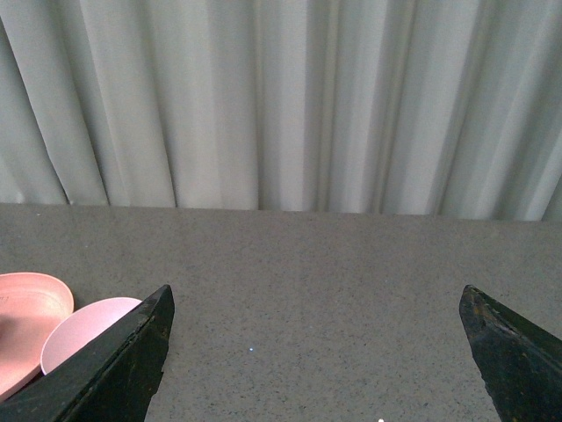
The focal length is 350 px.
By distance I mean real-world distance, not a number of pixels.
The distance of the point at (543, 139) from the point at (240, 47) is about 23 in.
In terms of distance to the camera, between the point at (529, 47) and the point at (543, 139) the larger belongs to the point at (543, 139).
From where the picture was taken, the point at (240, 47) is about 23 in away.
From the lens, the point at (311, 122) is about 25 in away.
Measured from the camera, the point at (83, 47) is 23 in away.
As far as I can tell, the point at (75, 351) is 16 in from the camera.
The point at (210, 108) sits 24 in from the camera.
